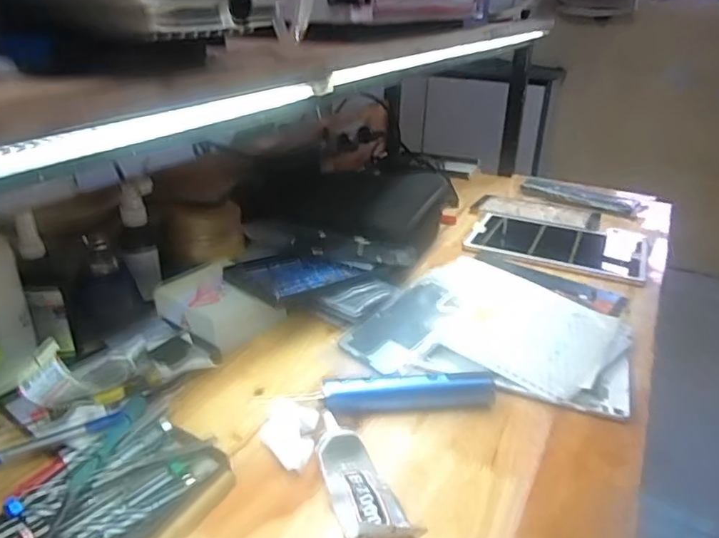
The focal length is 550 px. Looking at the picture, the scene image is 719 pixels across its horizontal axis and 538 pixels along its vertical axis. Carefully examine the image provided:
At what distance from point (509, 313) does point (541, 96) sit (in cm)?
148.6

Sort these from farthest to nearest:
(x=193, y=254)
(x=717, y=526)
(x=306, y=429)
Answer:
(x=717, y=526)
(x=193, y=254)
(x=306, y=429)

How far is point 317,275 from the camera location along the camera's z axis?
62.4cm

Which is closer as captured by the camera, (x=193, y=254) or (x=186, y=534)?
(x=186, y=534)

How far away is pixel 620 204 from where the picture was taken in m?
0.930

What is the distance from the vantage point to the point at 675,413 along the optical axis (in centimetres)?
179.6

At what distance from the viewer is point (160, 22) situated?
23.5 centimetres

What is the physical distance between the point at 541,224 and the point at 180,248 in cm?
55.4

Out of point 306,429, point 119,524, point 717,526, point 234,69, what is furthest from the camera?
point 717,526

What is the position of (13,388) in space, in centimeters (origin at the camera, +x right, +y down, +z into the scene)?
(-30.0, 10.4, 47.6)

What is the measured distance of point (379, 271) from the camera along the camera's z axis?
64.6 centimetres

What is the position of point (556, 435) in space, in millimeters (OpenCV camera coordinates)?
(168, 142, 474)

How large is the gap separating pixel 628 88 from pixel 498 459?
1.739 metres

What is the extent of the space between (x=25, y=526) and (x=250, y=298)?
27.3 centimetres

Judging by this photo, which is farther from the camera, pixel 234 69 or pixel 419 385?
pixel 419 385

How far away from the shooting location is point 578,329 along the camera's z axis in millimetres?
588

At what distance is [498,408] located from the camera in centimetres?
50.6

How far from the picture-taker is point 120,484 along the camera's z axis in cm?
39.2

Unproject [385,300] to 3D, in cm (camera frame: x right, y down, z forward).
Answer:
(2.9, 3.5, 62.0)

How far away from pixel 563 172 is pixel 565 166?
0.071ft

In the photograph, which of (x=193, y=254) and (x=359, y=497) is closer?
(x=359, y=497)

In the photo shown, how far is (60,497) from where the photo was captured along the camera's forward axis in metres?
0.375

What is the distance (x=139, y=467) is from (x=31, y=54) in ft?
0.941
